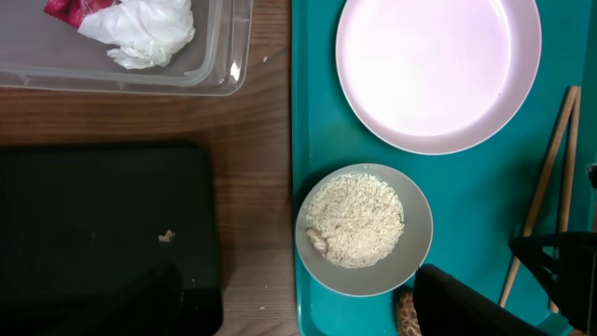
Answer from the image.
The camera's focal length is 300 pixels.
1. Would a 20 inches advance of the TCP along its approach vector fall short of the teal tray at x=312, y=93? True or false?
false
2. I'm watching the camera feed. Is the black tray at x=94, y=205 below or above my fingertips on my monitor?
above
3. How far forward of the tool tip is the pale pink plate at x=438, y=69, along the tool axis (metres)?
0.231 metres
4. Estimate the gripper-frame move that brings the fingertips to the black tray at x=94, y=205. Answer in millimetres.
left by 198 millimetres, down by 88 millimetres, forward by 175 millimetres
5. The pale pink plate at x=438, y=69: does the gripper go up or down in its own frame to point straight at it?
up
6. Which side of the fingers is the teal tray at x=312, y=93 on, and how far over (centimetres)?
right by 1.3 centimetres
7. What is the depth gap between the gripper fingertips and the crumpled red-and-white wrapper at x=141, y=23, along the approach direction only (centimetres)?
18.9 centimetres
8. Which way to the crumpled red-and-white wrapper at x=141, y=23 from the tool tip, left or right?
left
